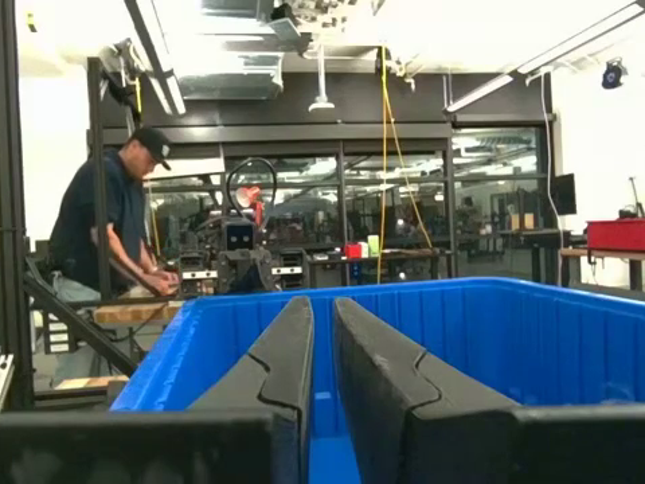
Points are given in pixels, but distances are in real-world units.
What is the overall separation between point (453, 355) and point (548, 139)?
539.7 cm

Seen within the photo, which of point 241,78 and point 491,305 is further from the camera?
point 241,78

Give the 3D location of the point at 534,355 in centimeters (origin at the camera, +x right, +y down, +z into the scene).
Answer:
(25.2, 13.6, 54.0)

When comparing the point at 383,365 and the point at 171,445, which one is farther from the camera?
the point at 383,365

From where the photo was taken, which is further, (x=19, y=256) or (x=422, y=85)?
(x=422, y=85)

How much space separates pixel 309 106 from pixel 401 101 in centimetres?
104.0

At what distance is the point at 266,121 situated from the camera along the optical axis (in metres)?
4.204

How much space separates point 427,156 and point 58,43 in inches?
142.32

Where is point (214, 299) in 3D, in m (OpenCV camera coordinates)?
(-0.137, 0.072, 0.546)

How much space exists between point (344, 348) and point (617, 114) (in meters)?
5.580

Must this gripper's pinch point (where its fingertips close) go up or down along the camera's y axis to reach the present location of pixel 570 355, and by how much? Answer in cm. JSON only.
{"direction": "down", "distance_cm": 10.2}

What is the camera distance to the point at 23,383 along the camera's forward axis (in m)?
0.670

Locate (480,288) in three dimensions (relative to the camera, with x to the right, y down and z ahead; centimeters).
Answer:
(21.4, 6.3, 61.4)

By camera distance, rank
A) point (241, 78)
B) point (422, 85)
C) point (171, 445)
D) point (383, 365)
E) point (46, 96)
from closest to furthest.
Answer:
point (171, 445)
point (383, 365)
point (46, 96)
point (241, 78)
point (422, 85)

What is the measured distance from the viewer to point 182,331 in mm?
412

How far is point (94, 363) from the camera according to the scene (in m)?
0.785

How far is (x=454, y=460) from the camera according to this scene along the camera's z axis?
5.1 cm

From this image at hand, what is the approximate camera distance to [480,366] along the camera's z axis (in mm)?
612

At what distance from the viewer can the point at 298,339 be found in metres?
0.080

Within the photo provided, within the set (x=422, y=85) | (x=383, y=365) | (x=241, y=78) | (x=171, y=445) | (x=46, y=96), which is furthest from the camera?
(x=422, y=85)

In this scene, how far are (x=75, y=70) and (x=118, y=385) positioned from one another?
3562 mm

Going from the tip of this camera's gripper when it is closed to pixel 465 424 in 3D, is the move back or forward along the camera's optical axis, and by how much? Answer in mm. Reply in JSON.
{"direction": "back", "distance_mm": 61}

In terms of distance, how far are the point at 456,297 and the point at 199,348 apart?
34.5 cm

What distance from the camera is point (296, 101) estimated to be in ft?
14.132

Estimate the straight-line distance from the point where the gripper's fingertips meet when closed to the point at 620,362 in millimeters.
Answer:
424

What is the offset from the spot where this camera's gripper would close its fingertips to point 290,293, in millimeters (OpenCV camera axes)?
(-44, 48, 454)

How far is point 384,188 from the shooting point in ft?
15.305
